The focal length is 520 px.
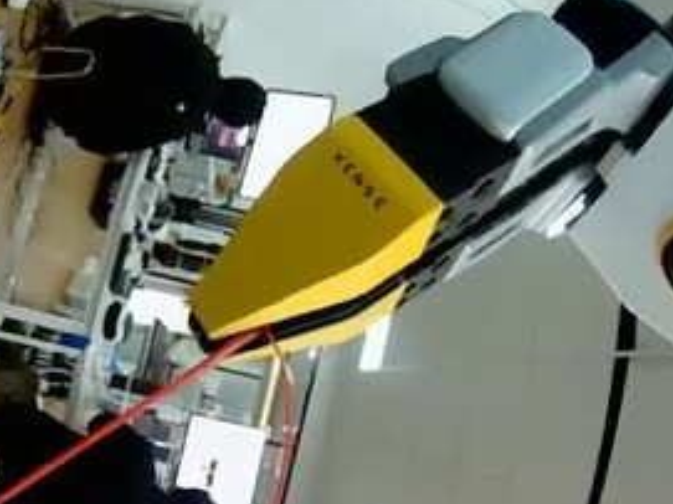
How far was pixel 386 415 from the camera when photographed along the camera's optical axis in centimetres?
407.8

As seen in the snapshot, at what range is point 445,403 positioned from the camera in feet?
10.424

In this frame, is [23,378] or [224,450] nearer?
[23,378]

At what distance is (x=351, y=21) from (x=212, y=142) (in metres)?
1.218

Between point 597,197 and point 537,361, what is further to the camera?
point 537,361

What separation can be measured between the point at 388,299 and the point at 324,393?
6166 millimetres

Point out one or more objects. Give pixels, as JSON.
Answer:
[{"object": "slack strand", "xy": [1, 500]}]

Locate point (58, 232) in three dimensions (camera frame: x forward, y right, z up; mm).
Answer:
(3053, -1773, 188)

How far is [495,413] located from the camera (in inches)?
101.10

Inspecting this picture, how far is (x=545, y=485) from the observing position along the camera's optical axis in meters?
1.948

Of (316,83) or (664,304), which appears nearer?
(664,304)

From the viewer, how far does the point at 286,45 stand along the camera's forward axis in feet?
10.863

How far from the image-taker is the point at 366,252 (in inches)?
3.61

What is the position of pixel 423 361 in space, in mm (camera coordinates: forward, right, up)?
(3724, 642, -774)

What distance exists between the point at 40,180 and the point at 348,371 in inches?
158.61

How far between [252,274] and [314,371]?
6212 mm

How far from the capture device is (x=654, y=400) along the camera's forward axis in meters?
1.532

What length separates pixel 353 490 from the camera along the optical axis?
422.3cm
